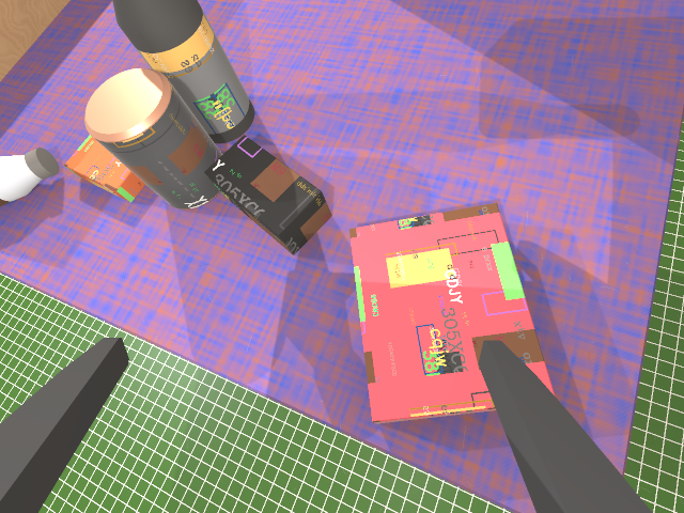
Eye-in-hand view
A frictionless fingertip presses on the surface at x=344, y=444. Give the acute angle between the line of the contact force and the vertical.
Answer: 0°.
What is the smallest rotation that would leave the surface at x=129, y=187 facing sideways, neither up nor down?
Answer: 0°.
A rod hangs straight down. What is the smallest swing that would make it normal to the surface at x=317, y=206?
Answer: 90°.
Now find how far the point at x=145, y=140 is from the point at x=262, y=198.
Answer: 9.7cm.
